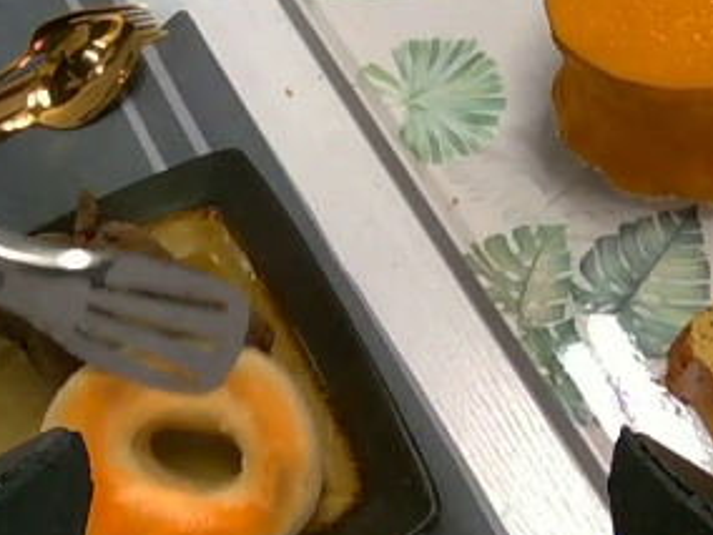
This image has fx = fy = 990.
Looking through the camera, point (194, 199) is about 43.0 cm away.
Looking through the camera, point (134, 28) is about 48.2 cm away.
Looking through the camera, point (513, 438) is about 37.9 cm away.
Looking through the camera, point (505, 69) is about 45.6 cm away.
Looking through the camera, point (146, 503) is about 32.4 cm away.
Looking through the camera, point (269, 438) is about 33.7 cm away.
